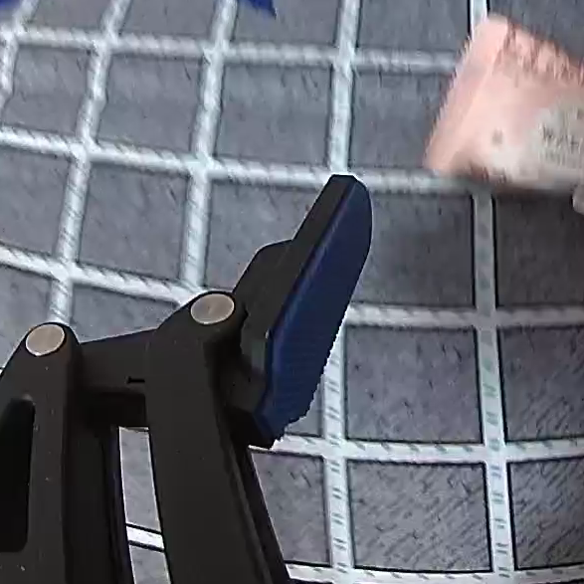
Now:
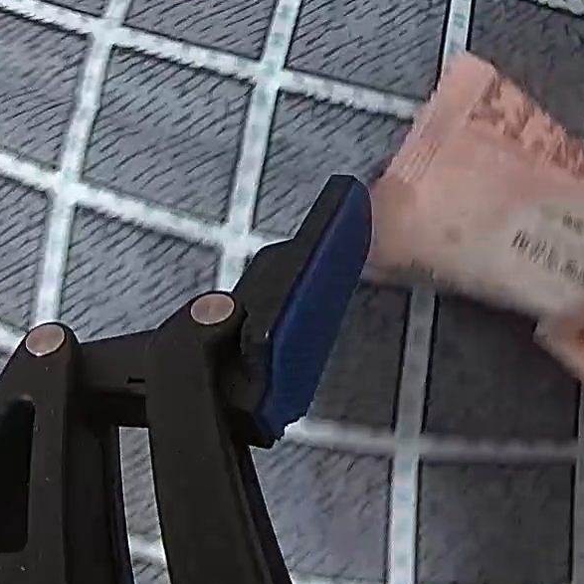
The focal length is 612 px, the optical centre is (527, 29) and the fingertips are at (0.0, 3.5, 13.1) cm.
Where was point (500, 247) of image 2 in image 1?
[533, 145]
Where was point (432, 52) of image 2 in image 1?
[462, 20]
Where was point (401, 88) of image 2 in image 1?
[443, 50]
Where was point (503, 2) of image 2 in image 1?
out of view
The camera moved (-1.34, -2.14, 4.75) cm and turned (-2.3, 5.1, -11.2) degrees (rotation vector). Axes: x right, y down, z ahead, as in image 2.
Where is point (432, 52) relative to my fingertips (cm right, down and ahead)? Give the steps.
Same point in image 1: (462, 20)
Lens distortion: small
With the camera's turn undone = (462, 20) rotated by (2.3, -5.1, 11.2) degrees = (412, -23)
Disparity in y = -23 − 52 = -75 px
Pixels from centre = -23 − 29 = -52 px
Depth = (focal length × move down − pixels from centre × move ahead) ÷ disparity = (612 × (-2.14) − (-52) × 4.75) ÷ (-75) = (-1309.68 − (-247)) ÷ (-75) = -1062.68 ÷ (-75) = 14.2 cm
Right of the camera = (x − centre x) × depth ÷ focal length = (432 − 527) × 14.2 ÷ 612 = -2.2 cm
Down from the camera = (y − centre y) × depth ÷ focal length = (52 − 29) × 14.2 ÷ 612 = 0.5 cm
Offset = (right, down, depth) − fingertips = (-2.2, 0.5, 14.2) − (0.0, 3.5, 13.1) = (-2.2, -3.0, 1.1) cm
Is that point where the fingertips would close? no
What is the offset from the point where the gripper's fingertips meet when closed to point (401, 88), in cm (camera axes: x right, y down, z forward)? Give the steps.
Same point in image 1: (443, 50)
Lens distortion: small
With the camera's turn undone = (443, 50) rotated by (2.3, -5.1, 11.2) degrees = (387, 3)
Disparity in y = 3 − 88 = -85 px
Pixels from centre = 3 − 29 = -26 px
Depth = (focal length × move down − pixels from centre × move ahead) ÷ disparity = (612 × (-2.14) − (-26) × 4.75) ÷ (-85) = (-1309.68 − (-123.5)) ÷ (-85) = -1186.18 ÷ (-85) = 14.0 cm
Right of the camera = (x − centre x) × depth ÷ focal length = (401 − 527) × 14.0 ÷ 612 = -2.9 cm
Down from the camera = (y − centre y) × depth ÷ focal length = (88 − 29) × 14.0 ÷ 612 = 1.3 cm
Offset = (right, down, depth) − fingertips = (-2.9, 1.3, 14.0) − (0.0, 3.5, 13.1) = (-2.9, -2.2, 0.9) cm
Is that point where the fingertips would close? no
